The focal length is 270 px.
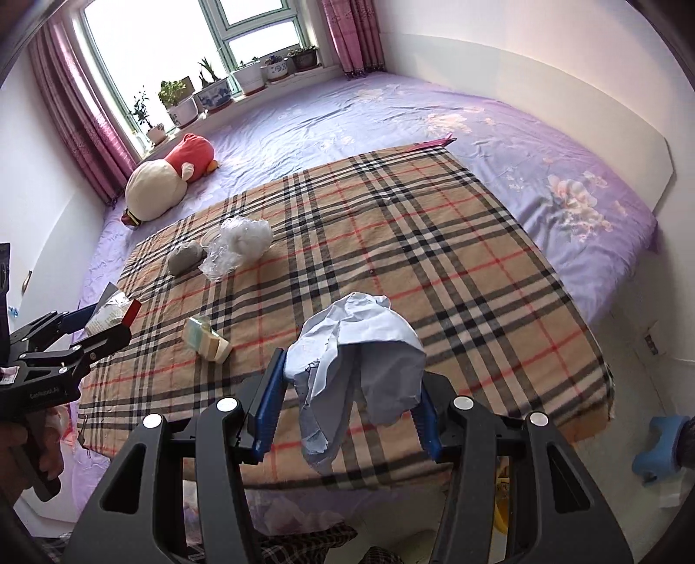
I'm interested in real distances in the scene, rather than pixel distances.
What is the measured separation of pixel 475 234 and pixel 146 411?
1.148 feet

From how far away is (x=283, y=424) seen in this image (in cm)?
15.7

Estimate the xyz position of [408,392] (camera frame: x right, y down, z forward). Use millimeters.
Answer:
(19, 34, 78)

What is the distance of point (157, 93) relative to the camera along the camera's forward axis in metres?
1.029

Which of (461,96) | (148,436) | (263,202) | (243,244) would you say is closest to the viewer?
(148,436)

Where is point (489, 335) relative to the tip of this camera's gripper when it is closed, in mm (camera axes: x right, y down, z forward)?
(96, -3, 32)

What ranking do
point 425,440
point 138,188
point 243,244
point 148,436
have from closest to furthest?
point 148,436 → point 425,440 → point 243,244 → point 138,188

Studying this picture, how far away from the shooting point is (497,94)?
83.2 centimetres

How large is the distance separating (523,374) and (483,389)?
30 mm

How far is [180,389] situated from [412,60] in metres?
1.802

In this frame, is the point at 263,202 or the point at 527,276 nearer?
the point at 527,276

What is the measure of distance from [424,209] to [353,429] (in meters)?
0.209

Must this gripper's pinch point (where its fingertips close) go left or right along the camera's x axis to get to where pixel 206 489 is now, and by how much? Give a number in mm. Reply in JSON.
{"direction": "left", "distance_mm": 33}

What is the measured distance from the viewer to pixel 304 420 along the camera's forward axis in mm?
92

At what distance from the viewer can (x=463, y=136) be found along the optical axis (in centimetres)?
78.3

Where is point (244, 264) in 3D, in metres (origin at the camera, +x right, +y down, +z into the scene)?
(-0.106, -0.022, 0.265)

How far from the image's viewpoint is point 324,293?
0.216m

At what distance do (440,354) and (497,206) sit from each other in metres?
0.171

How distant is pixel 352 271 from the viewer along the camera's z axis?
0.225 m

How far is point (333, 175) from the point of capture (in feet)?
1.112

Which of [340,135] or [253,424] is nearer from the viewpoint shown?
[253,424]

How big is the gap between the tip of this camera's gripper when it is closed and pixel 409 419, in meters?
0.058

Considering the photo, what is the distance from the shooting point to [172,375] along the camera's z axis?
200mm

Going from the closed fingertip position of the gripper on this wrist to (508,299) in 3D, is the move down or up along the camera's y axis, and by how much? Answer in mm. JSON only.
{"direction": "up", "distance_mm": 26}

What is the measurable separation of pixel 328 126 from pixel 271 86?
0.758 meters

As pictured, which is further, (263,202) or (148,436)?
(263,202)

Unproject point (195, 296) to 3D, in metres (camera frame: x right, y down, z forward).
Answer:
(-0.164, 0.012, 0.257)
